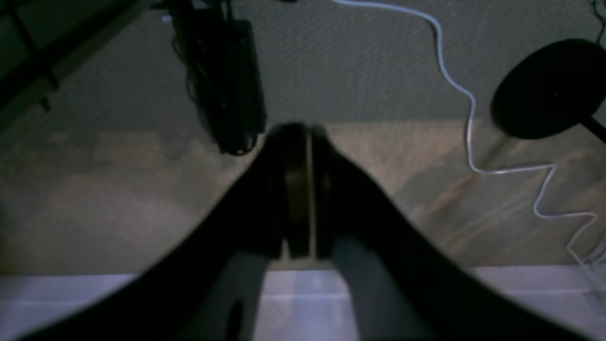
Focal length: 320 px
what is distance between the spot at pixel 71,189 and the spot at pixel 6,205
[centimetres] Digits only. 19.1
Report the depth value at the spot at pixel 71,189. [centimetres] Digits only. 74.3
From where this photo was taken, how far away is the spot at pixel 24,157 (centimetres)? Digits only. 68.3
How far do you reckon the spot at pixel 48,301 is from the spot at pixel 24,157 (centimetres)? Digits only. 54.9
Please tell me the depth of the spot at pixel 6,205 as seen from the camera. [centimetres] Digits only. 77.6
